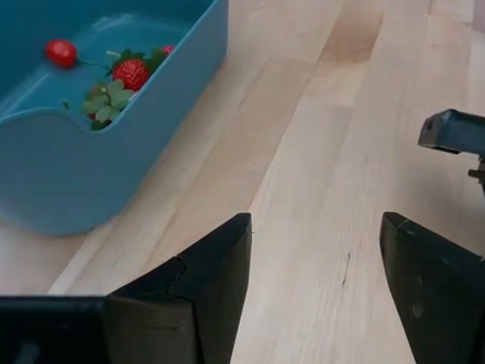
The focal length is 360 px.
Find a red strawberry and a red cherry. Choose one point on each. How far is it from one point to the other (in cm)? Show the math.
Red strawberry: at (131, 72), depth ≈ 28.9 cm
Red cherry: at (61, 50), depth ≈ 32.1 cm
Offset in the image plane ≈ 8.4 cm
Depth offset = 32.1 - 28.9 = 3.2 cm
Distance = √(offset in the image plane² + depth offset²) = √(8.4² + 3.2²) = 9.0 cm
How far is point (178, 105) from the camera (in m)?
0.27
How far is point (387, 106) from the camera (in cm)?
30.9
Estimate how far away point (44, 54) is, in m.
0.33
